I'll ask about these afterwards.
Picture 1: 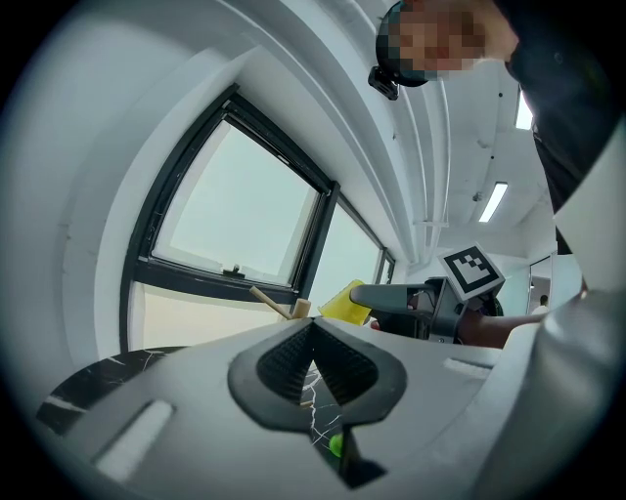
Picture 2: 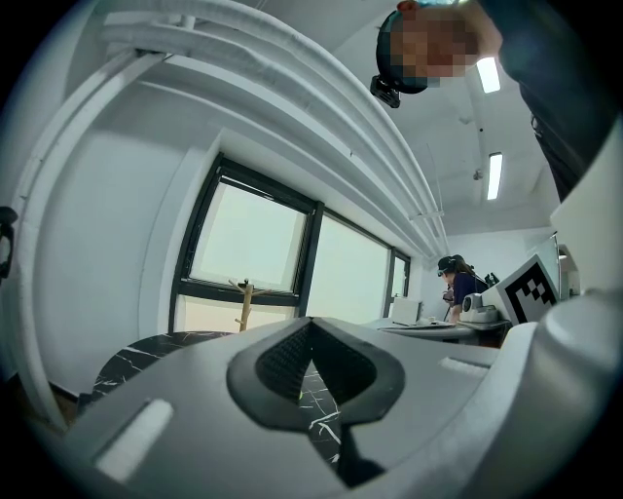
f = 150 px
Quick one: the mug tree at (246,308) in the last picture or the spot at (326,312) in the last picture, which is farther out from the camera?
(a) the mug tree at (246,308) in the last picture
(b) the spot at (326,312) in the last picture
(b)
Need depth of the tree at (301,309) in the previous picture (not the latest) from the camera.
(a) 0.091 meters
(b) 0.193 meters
(b)
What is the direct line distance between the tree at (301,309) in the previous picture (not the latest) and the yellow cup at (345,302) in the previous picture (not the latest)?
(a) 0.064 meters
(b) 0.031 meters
(a)
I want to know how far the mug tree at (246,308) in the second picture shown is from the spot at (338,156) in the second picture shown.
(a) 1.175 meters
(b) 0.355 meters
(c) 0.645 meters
(a)
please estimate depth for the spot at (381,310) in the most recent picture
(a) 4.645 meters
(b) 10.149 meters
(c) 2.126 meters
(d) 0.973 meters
(c)
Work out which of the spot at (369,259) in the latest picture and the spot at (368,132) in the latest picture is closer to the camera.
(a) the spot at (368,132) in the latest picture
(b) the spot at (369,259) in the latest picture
(a)
